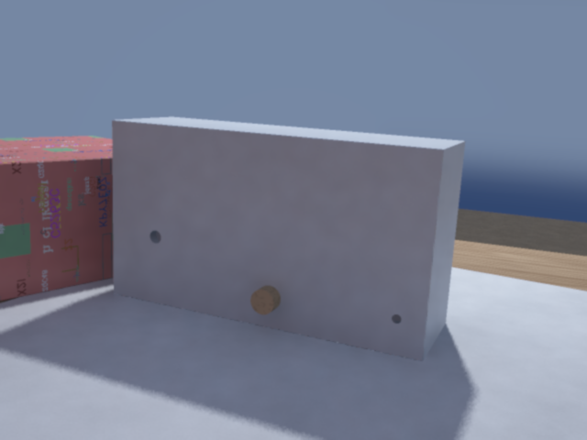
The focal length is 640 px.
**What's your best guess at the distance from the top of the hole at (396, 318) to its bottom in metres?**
0.004

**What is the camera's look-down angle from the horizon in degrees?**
12

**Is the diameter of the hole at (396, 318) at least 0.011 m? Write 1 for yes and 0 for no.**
0

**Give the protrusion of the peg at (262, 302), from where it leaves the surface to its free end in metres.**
0.010

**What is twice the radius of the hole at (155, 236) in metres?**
0.009

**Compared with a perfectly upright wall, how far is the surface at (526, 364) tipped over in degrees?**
90

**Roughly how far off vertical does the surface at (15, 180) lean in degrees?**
0

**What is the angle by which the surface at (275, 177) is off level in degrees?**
90

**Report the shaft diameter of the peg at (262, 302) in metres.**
0.016

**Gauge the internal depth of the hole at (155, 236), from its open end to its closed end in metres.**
0.007

